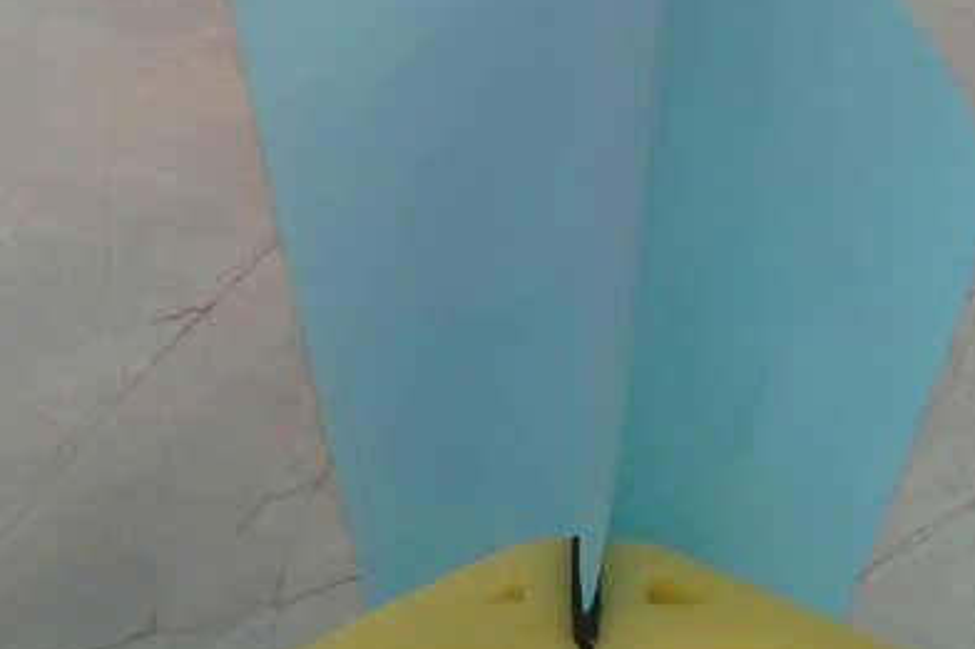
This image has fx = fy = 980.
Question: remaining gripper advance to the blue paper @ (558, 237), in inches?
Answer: 2.0

